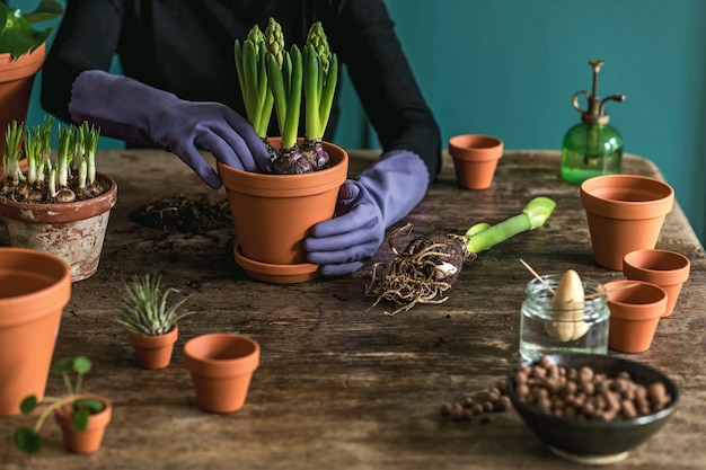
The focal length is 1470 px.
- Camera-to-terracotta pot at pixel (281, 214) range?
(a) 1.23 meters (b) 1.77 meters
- (b)
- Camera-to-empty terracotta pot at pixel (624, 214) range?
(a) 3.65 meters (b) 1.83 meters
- (b)
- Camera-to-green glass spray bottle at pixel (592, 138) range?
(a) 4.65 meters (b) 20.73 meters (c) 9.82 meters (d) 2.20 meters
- (d)
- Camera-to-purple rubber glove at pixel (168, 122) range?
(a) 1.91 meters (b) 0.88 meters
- (a)
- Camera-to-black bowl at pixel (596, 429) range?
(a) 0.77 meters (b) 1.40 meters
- (b)
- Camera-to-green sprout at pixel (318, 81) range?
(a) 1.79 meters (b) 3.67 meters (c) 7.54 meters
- (a)
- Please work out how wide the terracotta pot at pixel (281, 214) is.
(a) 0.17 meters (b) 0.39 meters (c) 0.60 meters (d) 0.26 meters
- (a)
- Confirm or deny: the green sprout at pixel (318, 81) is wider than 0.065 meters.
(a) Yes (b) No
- (b)
